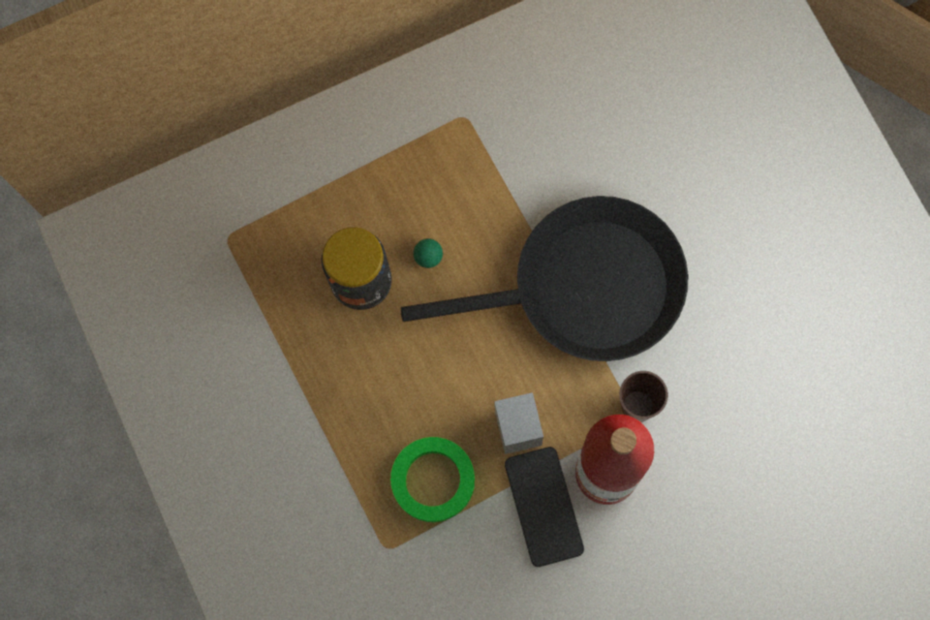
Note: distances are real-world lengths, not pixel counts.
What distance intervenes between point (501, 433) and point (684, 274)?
342 millimetres

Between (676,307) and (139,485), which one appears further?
(139,485)

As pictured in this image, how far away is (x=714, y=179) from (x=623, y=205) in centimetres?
15.0

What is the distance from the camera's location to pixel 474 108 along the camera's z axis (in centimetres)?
227.2

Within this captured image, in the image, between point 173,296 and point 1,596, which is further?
point 1,596

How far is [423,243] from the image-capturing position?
7.166 feet

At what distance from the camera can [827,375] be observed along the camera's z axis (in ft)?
7.116

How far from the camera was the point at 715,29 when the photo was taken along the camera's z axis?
229.2cm

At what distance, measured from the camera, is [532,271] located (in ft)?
7.208

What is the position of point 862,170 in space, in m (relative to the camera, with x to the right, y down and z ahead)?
(0.576, -0.201, 2.236)

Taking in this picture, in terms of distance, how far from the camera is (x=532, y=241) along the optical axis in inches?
86.00

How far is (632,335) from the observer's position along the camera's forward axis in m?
2.184

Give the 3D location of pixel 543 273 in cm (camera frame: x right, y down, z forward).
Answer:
(11.3, -5.2, 220.7)

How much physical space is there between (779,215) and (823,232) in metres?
0.067

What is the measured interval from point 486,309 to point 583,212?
0.642ft

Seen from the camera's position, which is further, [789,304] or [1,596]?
[1,596]

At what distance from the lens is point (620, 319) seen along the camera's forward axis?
7.183 ft
